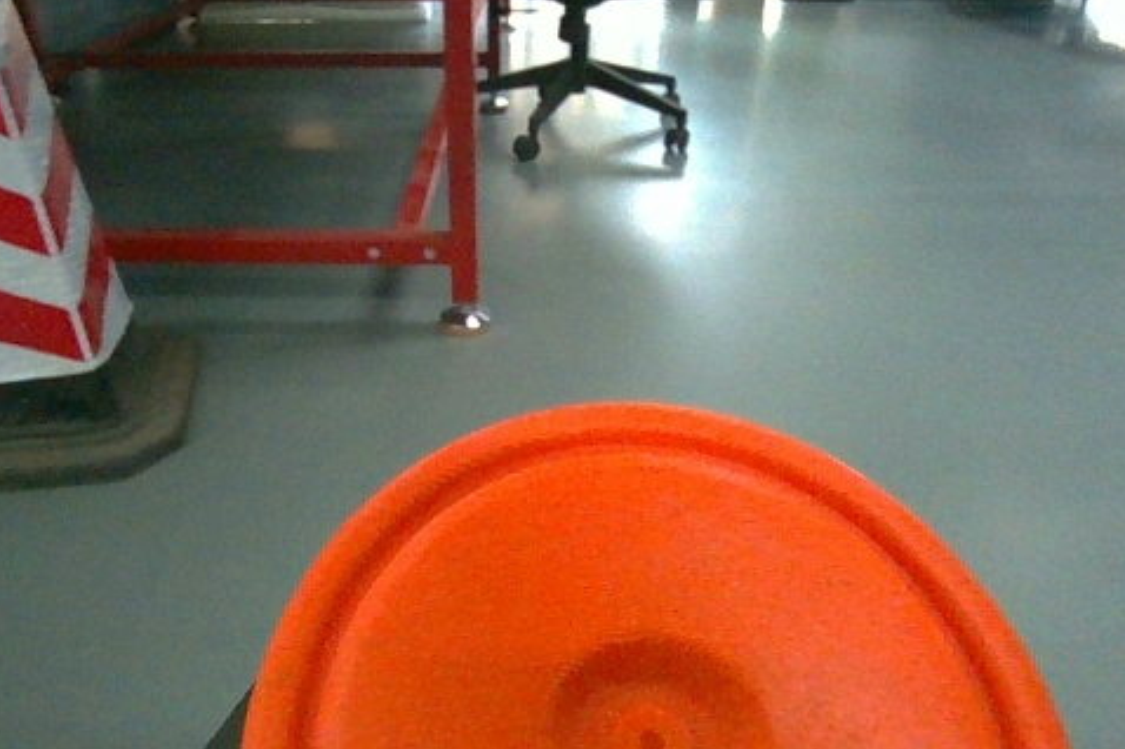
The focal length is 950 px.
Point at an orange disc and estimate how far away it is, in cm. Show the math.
Location: (629, 684)
Edge pixels: (260, 680), (1039, 680)
Size in the image = 1039 - 260 = 779 px
Physical size ≈ 5.4 cm
Depth = focal length · physical size / size in the image = 950 · 5.4 / 779 = 6.6 cm
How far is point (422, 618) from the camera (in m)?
0.067
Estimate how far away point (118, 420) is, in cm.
118.6
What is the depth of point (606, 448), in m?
0.069
